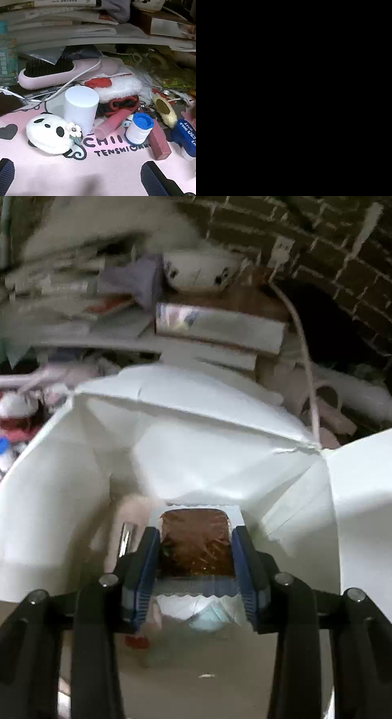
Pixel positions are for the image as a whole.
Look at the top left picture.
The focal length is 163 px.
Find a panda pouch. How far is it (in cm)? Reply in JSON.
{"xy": [49, 134], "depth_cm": 16.7}
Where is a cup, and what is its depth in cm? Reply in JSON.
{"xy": [81, 105], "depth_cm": 17.3}
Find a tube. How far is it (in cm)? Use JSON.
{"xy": [118, 122], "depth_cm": 21.5}
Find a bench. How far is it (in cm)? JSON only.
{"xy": [49, 186], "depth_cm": 15.4}
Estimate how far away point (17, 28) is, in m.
0.256
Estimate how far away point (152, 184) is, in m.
0.089
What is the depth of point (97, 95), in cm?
18.8
